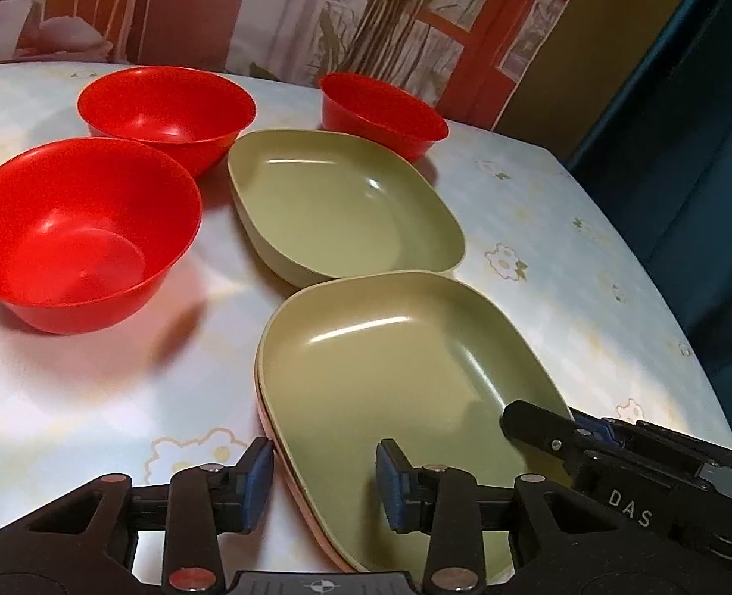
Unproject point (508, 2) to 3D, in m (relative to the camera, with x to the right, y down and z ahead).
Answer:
(0.190, -0.376, 0.444)

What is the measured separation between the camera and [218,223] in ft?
0.79

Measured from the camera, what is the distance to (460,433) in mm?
188

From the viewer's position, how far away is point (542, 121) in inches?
24.70

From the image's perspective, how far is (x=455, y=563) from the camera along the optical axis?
0.06m

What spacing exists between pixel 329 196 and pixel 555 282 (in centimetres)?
20.1

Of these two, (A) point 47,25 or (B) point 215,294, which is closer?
(B) point 215,294

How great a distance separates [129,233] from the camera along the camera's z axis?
19.8 centimetres

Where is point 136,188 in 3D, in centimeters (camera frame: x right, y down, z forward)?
(-11.3, -5.7, 19.3)

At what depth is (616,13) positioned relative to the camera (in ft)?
1.56

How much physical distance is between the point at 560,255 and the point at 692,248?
0.703 feet

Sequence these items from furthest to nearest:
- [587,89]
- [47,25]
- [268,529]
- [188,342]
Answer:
[587,89]
[47,25]
[188,342]
[268,529]

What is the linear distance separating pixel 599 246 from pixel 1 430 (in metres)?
0.55

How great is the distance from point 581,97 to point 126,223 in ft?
2.30

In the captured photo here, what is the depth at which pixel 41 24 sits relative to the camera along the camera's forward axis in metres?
0.33

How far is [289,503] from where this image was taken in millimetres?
150

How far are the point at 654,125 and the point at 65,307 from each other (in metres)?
0.70

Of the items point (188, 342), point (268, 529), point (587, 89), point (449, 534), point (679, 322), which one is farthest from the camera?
point (587, 89)

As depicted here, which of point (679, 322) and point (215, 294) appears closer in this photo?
point (215, 294)

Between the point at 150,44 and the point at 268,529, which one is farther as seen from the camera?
the point at 150,44

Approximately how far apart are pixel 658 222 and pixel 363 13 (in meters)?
0.44

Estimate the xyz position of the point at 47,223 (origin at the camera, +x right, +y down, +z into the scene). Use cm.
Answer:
(-15.8, -4.1, 17.6)

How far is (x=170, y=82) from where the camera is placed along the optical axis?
263 millimetres
